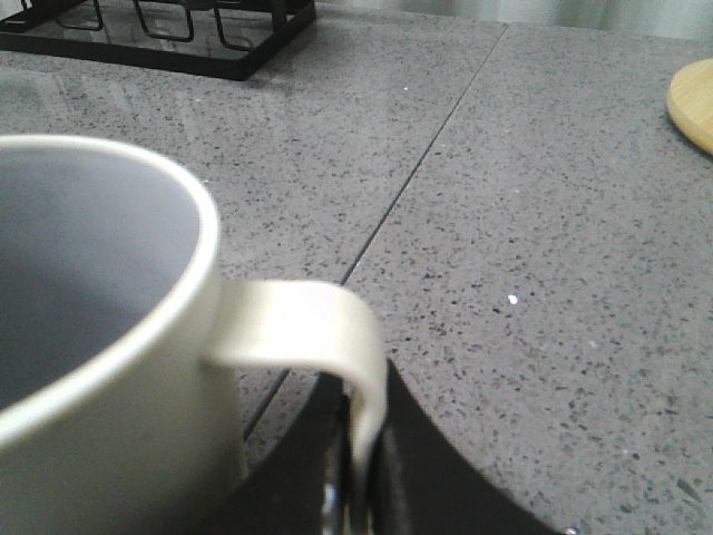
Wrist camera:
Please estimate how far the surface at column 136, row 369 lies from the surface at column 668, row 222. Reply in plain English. Going straight from the surface at column 136, row 369 to the surface at column 668, row 222 covers 239mm.
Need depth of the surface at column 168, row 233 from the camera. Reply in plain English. Looking through the camera, the surface at column 168, row 233 is about 103mm away.
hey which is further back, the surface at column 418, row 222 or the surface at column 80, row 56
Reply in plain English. Out of the surface at column 418, row 222 and the surface at column 80, row 56, the one further from the camera is the surface at column 80, row 56.
